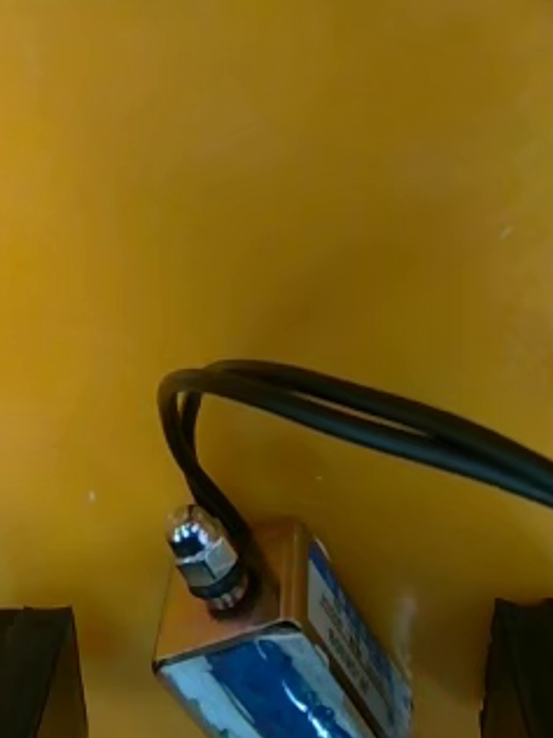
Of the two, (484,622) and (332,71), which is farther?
(484,622)

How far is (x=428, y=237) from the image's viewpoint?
3.31 inches

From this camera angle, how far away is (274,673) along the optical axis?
3.64 inches

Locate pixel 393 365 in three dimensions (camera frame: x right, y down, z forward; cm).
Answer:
(1.1, -0.1, 9.2)

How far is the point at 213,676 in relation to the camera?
93 mm

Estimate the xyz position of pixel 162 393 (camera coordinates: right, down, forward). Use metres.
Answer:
(-0.011, 0.002, 0.091)

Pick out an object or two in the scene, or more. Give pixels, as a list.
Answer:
- black lead (435, 426)

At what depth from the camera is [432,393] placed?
93 mm

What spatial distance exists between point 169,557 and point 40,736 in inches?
0.84

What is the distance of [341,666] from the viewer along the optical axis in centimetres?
9.5

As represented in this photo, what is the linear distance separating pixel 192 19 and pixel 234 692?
6.3 cm

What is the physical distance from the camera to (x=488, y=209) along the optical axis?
0.082m

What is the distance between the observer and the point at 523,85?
7.6 centimetres

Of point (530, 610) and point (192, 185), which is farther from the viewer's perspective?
point (530, 610)

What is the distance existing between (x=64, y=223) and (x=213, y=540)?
33 mm

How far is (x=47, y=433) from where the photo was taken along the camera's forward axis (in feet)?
0.319

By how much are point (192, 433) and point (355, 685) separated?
0.098 feet
